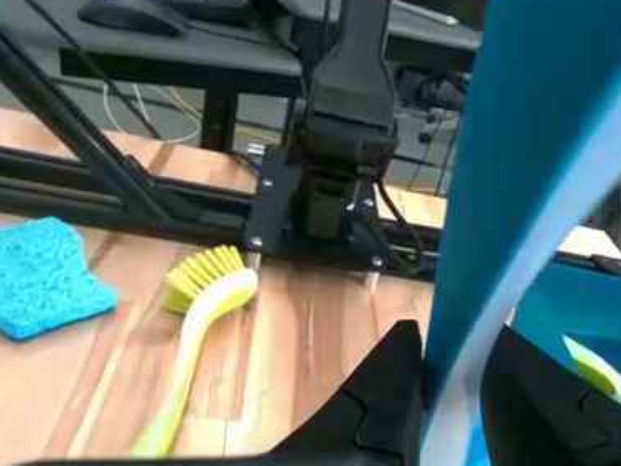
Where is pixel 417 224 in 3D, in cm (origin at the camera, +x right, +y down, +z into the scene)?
(11.5, -0.9, 55.6)

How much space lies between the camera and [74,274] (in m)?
0.403

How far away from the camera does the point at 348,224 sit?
1.623ft

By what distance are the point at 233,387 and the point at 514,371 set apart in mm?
310

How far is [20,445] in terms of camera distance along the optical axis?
310mm

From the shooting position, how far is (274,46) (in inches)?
31.84

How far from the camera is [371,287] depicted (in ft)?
1.567

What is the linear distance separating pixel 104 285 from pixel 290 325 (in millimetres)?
133

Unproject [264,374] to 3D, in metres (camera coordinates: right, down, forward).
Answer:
(-0.030, 0.098, 0.377)

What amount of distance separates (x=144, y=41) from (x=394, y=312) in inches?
18.79

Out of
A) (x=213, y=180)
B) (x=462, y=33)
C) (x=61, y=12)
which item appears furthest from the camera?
(x=462, y=33)

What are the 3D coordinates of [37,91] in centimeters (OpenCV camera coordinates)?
(-18.9, -10.0, 41.7)

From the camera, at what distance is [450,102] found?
137.56 inches

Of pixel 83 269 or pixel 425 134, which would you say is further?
pixel 425 134

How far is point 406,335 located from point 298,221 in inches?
15.58

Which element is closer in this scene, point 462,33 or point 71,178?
point 71,178

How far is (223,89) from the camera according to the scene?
0.781m

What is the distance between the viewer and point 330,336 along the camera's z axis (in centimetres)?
41.9

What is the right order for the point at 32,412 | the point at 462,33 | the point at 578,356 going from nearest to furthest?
1. the point at 32,412
2. the point at 578,356
3. the point at 462,33

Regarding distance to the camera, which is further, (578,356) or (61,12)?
(61,12)

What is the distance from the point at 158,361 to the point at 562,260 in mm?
420

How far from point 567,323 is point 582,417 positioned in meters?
0.471

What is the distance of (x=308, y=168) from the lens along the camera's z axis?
0.458 m
